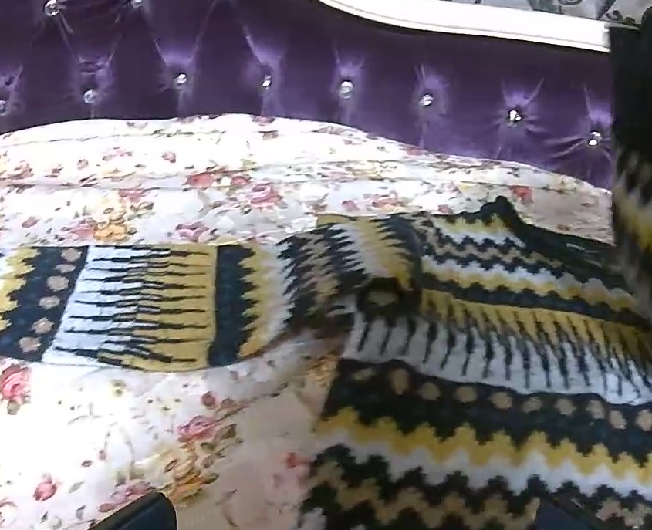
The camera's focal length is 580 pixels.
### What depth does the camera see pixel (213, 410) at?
24 cm from the camera.

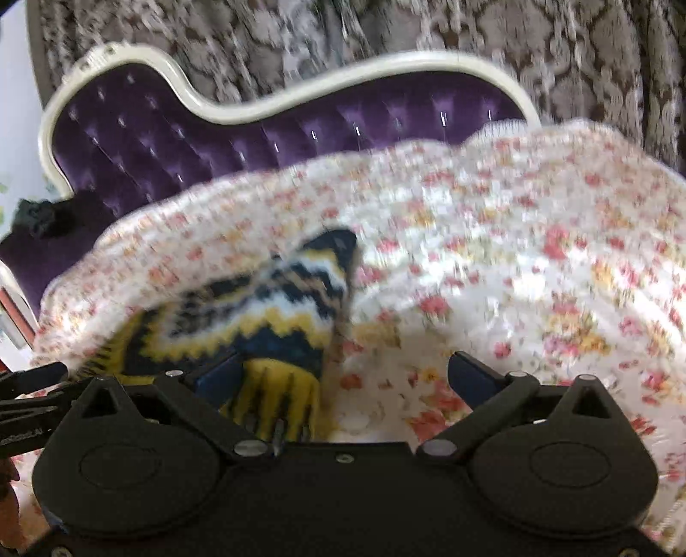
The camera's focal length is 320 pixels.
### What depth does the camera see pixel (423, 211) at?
35 cm from the camera.

